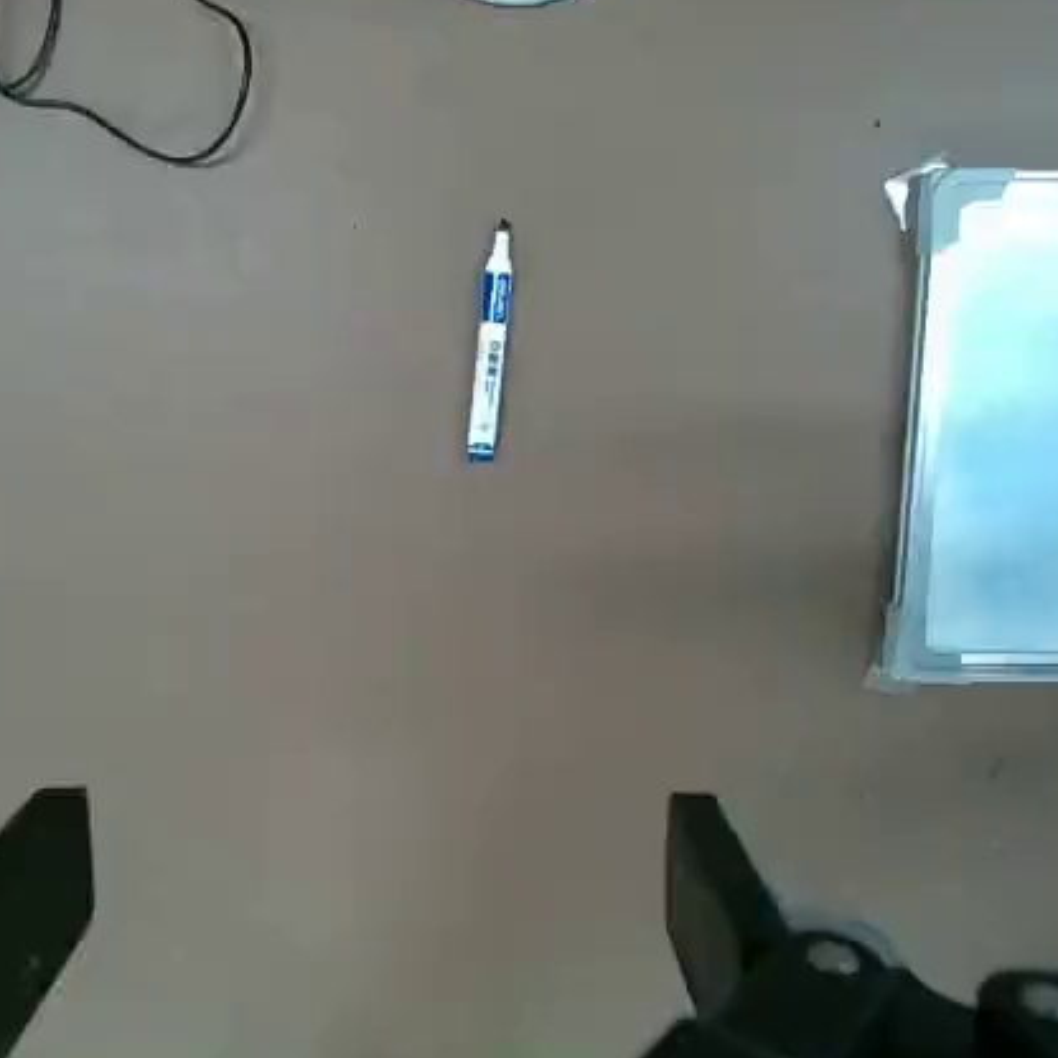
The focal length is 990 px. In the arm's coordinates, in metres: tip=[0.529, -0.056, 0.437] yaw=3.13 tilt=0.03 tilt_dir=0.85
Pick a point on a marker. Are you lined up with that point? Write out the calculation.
Marker: at (497, 275)
Spot straight below the gripper: (447, 466)
Offset right in the image ≈ 0.029 m
Offset up in the image ≈ 0.109 m
Image right, in the arm's axes = (cos(yaw), sin(yaw)) = (cos(3.13), sin(3.13)) = (-1.000, 0.012)
Image up, in the arm's axes = (-sin(yaw), cos(yaw)) = (-0.012, -1.000)
Move = offset right · image right + offset up · image up = 0.029 · (-1.000, 0.012) + 0.109 · (-0.012, -1.000) = (-0.030, -0.109) m
Target = tip + move = (0.529, -0.056) + (-0.030, -0.109) = (0.499, -0.165) m
Distance to move = √((-0.030)² + (-0.109)²) = 0.113 m
Lined up (within 0.02 m)? 0.113 ≥ 0.02, so no
